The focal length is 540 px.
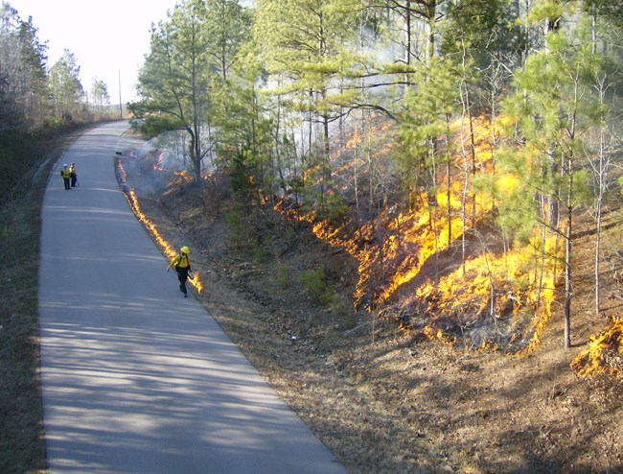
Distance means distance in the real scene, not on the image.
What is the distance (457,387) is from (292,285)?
790cm

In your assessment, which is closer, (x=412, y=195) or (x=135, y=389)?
(x=135, y=389)

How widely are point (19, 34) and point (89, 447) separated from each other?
192 feet

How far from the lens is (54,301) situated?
13664mm

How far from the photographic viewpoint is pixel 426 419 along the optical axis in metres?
9.41

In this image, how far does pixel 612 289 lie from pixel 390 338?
478 centimetres

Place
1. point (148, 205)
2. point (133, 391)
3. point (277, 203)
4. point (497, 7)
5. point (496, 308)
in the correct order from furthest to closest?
point (148, 205) > point (277, 203) > point (497, 7) > point (496, 308) > point (133, 391)

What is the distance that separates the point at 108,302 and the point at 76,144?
125 ft

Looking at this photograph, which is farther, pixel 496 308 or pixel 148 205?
pixel 148 205

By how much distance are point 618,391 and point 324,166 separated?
1225 centimetres

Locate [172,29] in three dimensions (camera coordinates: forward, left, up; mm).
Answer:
(29078, 7566, 11258)

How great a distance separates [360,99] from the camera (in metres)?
16.1

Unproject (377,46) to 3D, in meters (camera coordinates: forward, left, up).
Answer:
(15.66, -1.92, 5.56)

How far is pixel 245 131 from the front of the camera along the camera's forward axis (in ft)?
74.6

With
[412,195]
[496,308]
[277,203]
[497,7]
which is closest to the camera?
[496,308]

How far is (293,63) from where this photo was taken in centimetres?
1648

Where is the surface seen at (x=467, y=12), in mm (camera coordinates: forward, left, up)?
(14297, -4155, 5970)

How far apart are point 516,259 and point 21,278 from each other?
13.5 metres

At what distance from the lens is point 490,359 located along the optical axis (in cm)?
1047

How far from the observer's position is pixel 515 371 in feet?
31.7

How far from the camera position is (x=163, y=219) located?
25.7 m

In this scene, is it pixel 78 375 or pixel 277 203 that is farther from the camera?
pixel 277 203

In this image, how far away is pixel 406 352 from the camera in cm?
1180
